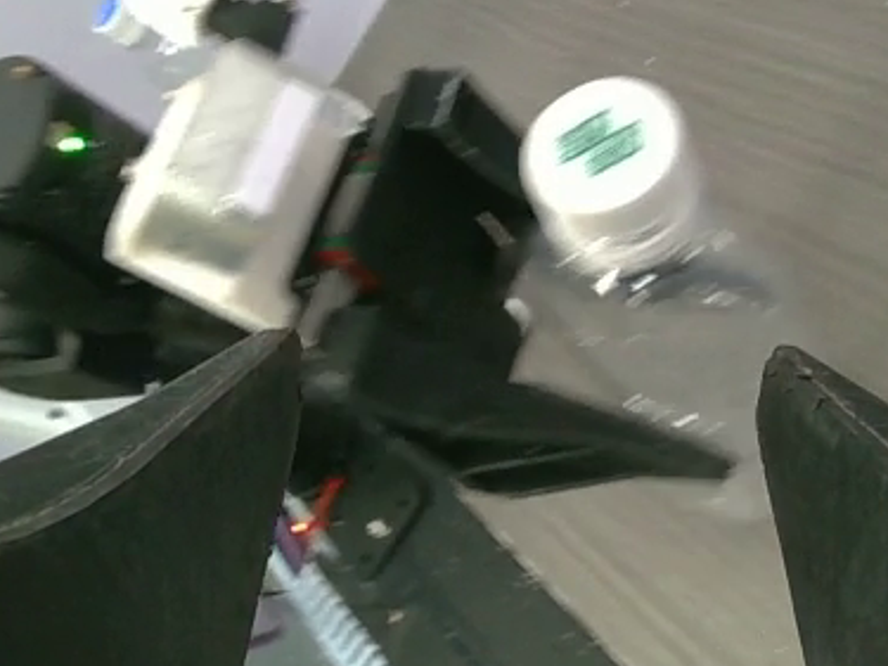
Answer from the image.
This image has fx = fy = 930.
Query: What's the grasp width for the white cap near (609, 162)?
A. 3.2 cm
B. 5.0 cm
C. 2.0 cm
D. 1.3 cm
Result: A
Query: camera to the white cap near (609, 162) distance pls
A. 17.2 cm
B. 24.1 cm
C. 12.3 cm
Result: A
